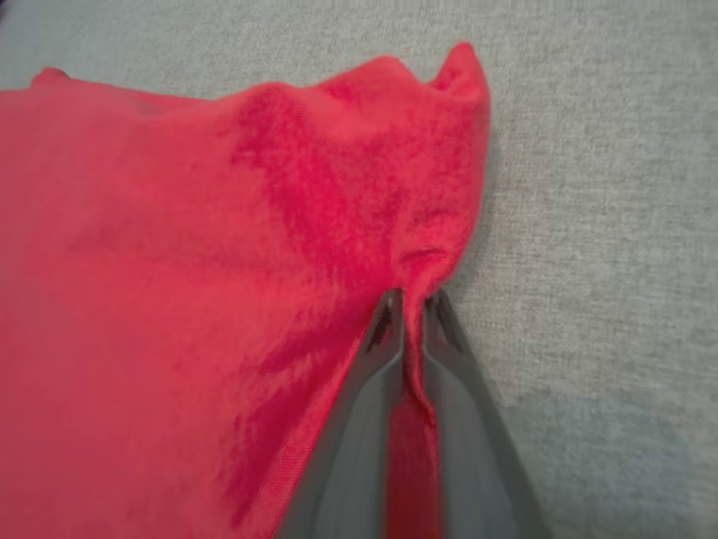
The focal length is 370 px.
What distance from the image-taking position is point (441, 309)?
0.283ft

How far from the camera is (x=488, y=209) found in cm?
10.0

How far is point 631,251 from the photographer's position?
8.4 cm

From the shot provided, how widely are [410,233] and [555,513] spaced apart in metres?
0.073

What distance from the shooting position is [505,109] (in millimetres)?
107

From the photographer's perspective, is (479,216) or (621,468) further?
(479,216)

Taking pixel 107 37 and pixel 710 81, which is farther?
pixel 107 37

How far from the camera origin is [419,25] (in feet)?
0.430

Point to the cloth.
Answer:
(182, 284)

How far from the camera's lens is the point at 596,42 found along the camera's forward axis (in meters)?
0.103

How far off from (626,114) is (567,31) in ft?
0.118

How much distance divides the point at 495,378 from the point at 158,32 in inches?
9.15

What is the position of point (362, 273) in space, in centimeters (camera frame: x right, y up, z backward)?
(0.1, -0.1, -10.0)

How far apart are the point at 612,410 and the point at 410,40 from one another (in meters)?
0.131

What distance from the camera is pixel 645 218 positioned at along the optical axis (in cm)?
8.5

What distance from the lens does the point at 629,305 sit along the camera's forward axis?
8.1 centimetres

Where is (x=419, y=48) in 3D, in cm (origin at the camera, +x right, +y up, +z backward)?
(2.1, 7.8, -12.7)

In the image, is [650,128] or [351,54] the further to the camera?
[351,54]
